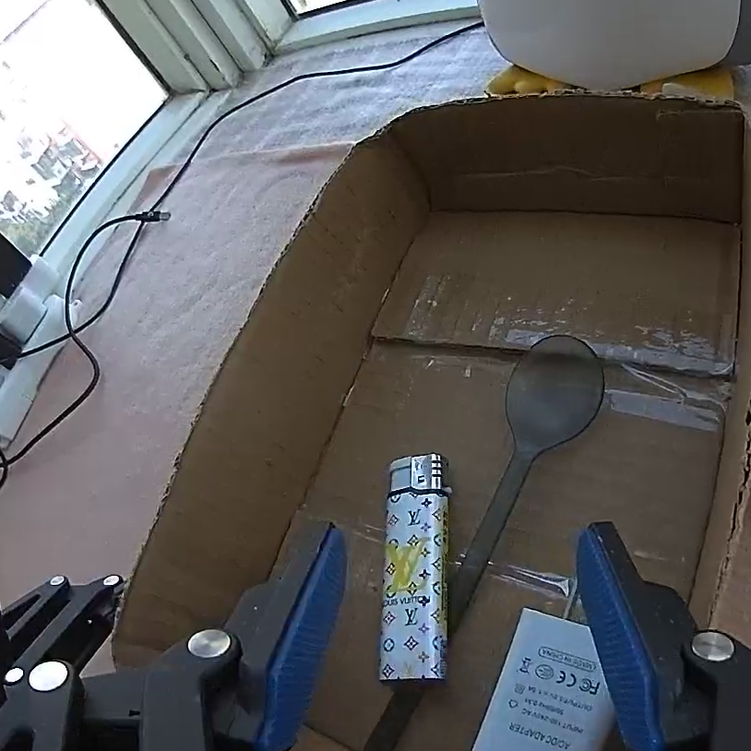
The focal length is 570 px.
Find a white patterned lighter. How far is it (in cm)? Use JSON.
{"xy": [416, 578], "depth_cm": 18.0}
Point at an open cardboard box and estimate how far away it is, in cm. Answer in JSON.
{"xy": [273, 320], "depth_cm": 21.0}
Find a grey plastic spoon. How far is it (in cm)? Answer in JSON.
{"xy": [554, 394], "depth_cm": 20.9}
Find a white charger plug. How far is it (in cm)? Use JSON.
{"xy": [541, 708], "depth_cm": 13.5}
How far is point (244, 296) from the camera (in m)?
0.31
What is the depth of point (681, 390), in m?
0.19
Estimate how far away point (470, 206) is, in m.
0.27
